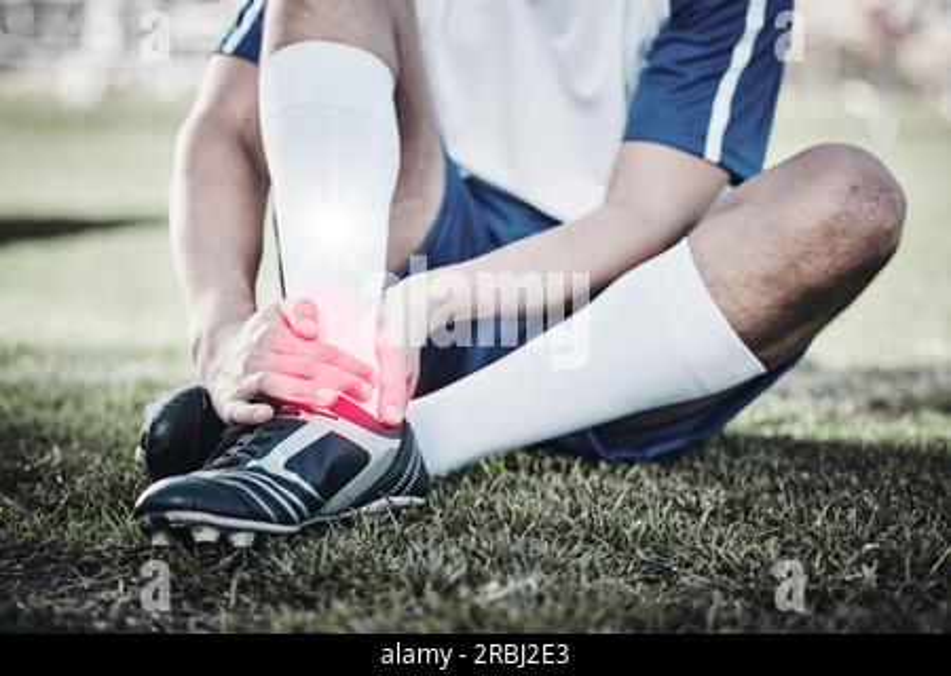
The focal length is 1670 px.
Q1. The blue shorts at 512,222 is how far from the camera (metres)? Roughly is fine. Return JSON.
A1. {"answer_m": 1.8}

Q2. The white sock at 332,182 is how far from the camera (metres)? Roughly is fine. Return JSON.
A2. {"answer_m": 1.5}

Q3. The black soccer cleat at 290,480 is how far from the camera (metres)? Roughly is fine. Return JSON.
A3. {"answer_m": 1.4}

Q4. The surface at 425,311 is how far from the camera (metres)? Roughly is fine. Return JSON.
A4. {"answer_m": 1.6}

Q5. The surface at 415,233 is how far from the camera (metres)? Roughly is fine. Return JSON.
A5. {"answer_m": 1.7}

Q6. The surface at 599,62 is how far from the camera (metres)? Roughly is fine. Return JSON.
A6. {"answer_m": 1.8}

